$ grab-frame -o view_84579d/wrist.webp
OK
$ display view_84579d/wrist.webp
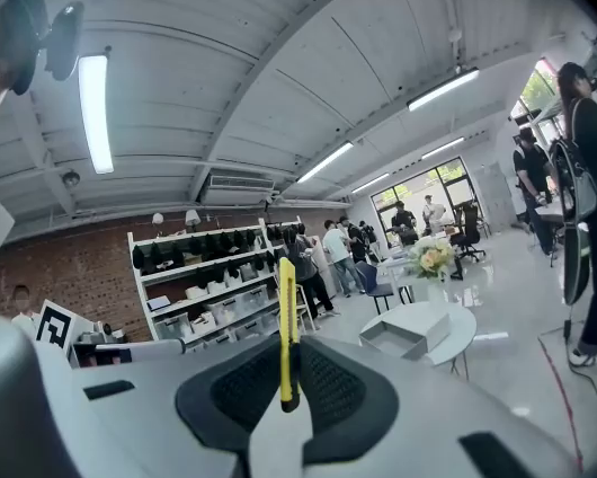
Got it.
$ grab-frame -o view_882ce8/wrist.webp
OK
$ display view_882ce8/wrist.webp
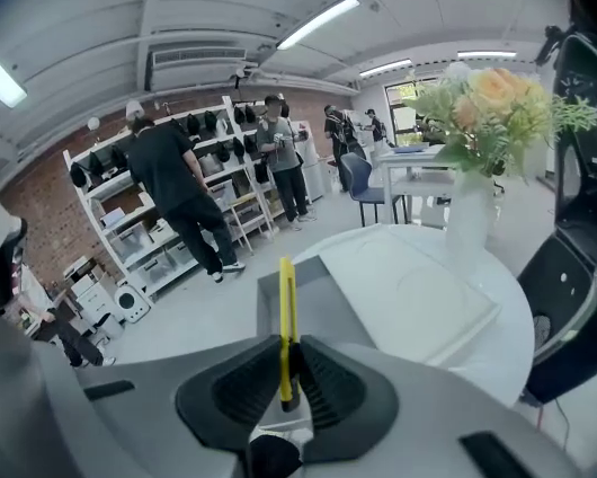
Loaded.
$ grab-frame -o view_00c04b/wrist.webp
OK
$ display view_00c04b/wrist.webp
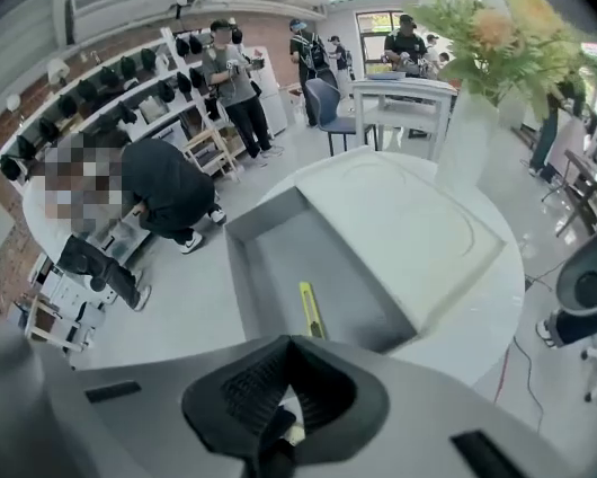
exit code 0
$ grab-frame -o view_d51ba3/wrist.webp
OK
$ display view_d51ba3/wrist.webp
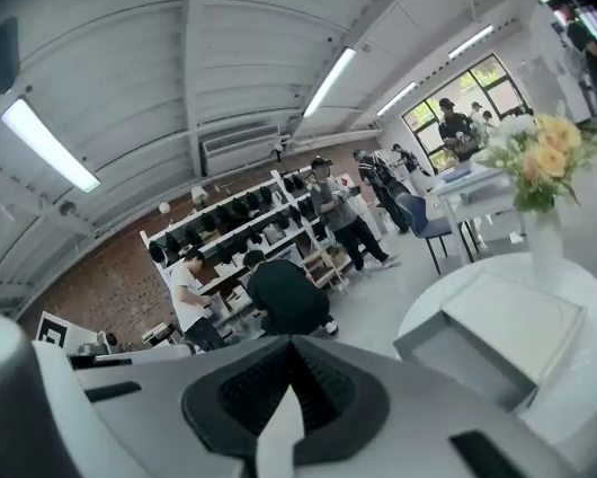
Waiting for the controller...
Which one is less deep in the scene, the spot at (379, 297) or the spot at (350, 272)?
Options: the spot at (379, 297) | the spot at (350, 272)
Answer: the spot at (379, 297)
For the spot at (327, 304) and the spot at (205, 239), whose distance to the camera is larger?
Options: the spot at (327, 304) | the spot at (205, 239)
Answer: the spot at (205, 239)
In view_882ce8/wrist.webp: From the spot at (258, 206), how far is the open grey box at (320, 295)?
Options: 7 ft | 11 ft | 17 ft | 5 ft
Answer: 7 ft
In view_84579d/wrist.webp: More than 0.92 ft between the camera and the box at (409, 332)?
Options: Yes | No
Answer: Yes
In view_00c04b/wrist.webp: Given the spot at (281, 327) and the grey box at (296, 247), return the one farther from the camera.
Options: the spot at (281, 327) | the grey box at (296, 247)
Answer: the grey box at (296, 247)
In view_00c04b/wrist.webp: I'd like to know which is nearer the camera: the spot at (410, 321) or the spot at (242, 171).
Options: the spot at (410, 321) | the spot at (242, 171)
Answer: the spot at (410, 321)
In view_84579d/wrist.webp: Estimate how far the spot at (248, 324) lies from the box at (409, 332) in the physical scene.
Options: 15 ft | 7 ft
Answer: 7 ft
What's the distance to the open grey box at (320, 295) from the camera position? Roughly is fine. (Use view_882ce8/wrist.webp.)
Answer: 1 ft
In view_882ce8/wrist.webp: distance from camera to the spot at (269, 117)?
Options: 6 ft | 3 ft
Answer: 6 ft
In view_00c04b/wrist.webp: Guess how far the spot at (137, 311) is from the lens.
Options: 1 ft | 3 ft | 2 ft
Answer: 3 ft
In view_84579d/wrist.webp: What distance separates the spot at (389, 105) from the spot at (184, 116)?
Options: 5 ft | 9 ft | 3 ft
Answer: 9 ft
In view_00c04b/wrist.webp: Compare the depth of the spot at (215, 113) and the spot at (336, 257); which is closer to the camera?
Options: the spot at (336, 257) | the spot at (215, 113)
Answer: the spot at (336, 257)
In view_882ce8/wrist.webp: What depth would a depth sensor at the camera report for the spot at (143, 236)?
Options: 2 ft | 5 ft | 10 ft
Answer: 5 ft
